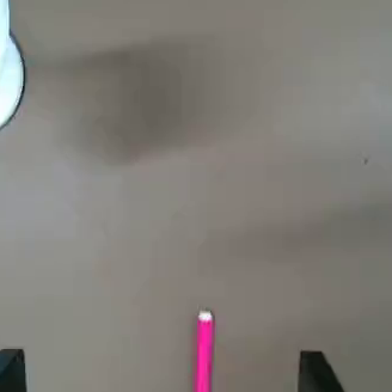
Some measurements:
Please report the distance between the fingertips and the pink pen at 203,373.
36.8 centimetres
